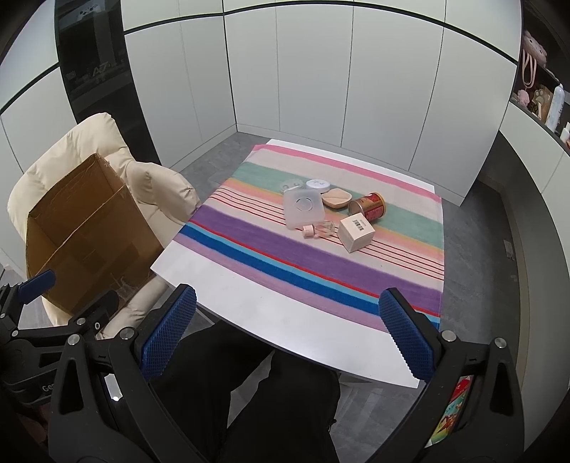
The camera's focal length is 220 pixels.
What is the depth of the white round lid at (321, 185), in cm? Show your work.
Real size: about 5.5 cm
Endpoints: (308, 180), (329, 189)
Size in pixels = sqrt((329 - 308)^2 + (189 - 180)^2) = 23 px
Distance from the camera = focal length * real size / size in pixels = 220 * 5.5 / 23 = 52.6 cm
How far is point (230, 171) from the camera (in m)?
1.34
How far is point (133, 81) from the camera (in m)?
0.76
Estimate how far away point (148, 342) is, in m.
0.06
